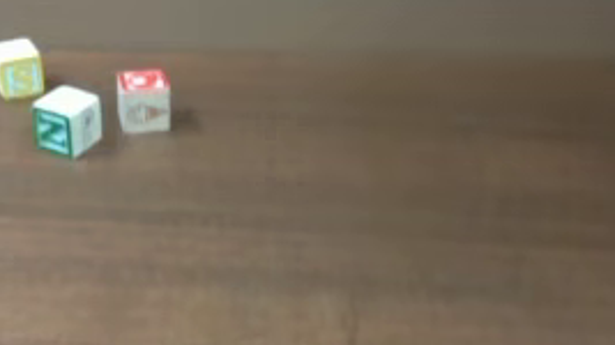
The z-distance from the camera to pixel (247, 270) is 14.2 in.
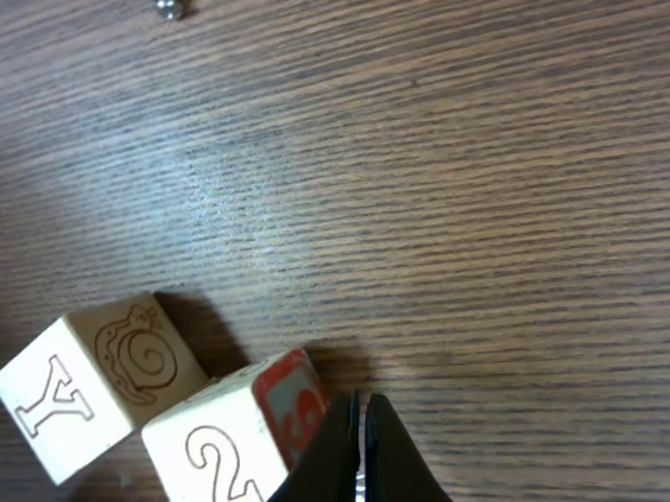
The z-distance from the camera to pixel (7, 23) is 5.4 in.
